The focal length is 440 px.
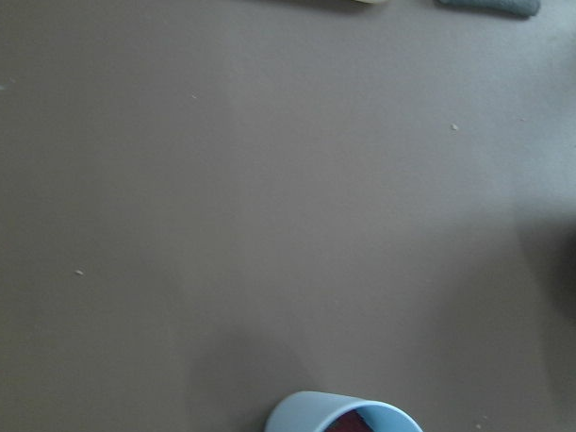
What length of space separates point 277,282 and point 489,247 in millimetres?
191

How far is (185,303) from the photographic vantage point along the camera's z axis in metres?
0.273

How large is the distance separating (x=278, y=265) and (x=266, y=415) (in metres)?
0.096

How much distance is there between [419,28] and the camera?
0.383m

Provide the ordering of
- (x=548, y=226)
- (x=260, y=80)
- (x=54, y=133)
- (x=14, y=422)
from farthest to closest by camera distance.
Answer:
(x=548, y=226)
(x=260, y=80)
(x=54, y=133)
(x=14, y=422)

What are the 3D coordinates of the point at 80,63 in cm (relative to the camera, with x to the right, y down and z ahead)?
(-13.0, -9.6, 27.7)

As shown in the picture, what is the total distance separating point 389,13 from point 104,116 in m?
0.250

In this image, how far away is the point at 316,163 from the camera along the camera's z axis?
32.3 centimetres

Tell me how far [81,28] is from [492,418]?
40.5cm

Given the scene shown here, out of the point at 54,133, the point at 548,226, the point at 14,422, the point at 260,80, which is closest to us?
the point at 14,422

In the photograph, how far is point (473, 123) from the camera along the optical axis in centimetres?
38.6

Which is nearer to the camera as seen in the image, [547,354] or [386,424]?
[386,424]

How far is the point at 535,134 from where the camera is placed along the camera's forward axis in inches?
16.19

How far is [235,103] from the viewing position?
0.309 metres

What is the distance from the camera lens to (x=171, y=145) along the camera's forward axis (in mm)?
288

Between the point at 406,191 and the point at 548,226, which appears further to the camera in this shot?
the point at 548,226

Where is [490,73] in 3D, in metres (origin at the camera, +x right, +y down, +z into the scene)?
(0.187, -0.132, 0.405)

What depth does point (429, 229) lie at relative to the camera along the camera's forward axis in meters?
0.349

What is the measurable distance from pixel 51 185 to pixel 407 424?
24.6 centimetres

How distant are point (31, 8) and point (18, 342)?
0.200 metres

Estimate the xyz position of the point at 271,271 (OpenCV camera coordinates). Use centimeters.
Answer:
(-1.1, 3.7, 29.6)

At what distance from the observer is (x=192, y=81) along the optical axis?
0.301 m

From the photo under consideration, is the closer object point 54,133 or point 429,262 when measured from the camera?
point 54,133
